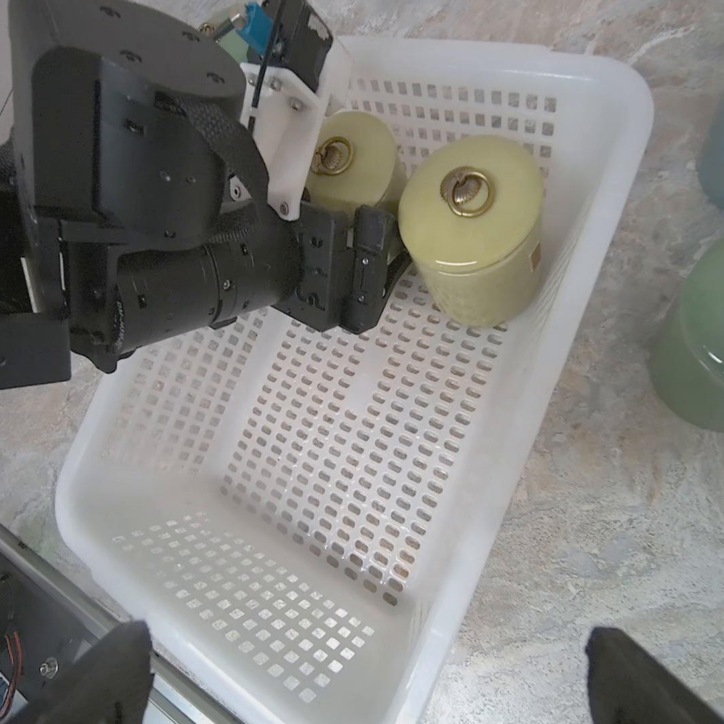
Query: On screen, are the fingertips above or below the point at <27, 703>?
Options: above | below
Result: above
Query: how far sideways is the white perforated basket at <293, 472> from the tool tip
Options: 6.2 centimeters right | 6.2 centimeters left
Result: 6.2 centimeters left
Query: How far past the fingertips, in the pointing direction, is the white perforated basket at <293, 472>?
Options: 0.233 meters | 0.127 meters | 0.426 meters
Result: 0.233 meters
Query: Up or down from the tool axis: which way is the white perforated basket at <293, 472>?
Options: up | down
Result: down
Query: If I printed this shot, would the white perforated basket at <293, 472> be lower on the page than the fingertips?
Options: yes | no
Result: no
